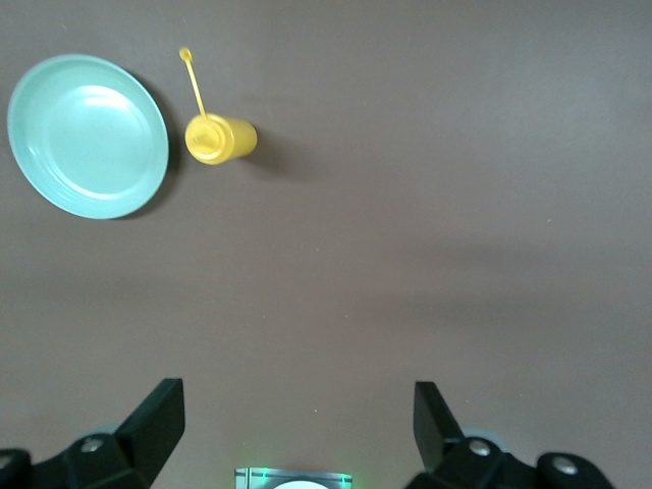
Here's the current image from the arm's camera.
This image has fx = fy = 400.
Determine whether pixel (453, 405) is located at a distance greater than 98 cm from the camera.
no
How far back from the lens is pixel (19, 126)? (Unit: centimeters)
approximately 49 cm
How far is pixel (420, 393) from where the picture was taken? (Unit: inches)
approximately 5 in
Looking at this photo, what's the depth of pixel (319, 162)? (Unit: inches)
approximately 20 in
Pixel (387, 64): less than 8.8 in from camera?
no
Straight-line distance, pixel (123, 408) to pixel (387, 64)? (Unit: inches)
approximately 25 in
